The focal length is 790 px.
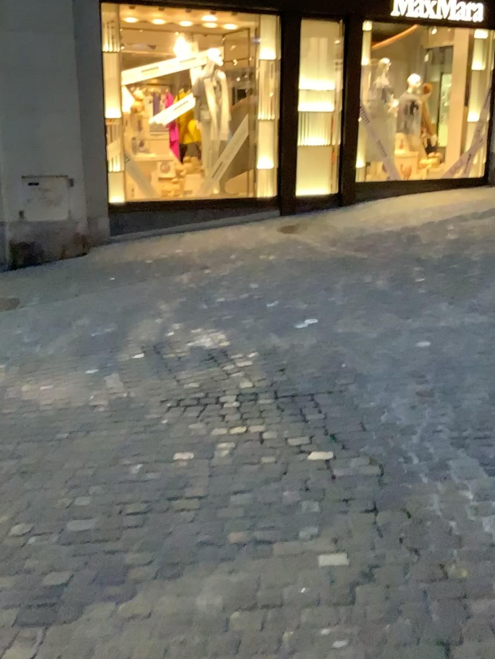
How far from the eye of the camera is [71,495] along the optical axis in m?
3.18

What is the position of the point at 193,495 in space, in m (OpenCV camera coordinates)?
(-0.21, 0.66, 3.09)

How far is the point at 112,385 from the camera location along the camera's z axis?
4.76 metres

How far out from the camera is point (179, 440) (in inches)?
147

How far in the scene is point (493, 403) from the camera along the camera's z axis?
388 centimetres

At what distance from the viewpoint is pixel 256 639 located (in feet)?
6.98

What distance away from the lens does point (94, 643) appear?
2.15 m

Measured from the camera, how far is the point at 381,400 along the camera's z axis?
408cm

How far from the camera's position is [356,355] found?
4914mm

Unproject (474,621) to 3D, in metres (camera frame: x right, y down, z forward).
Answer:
(0.62, 0.80, 2.15)

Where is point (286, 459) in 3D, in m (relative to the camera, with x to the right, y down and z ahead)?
(0.17, 0.56, 3.41)

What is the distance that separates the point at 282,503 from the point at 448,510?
61 cm

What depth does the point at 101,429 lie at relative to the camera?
13.1 feet
